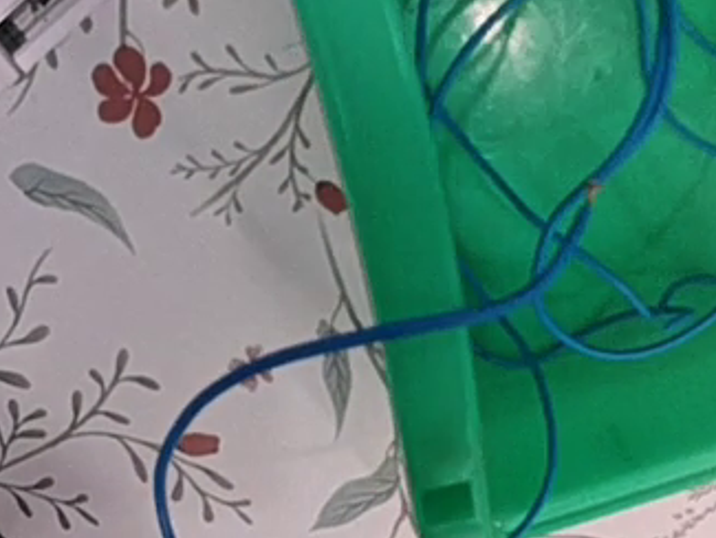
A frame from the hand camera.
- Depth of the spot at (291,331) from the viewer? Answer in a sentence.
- Its depth is about 17.3 centimeters.
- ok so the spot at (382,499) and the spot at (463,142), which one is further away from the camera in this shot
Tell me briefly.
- The spot at (382,499), I'd say.
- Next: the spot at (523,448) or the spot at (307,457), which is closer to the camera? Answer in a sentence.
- The nearer one is the spot at (523,448).
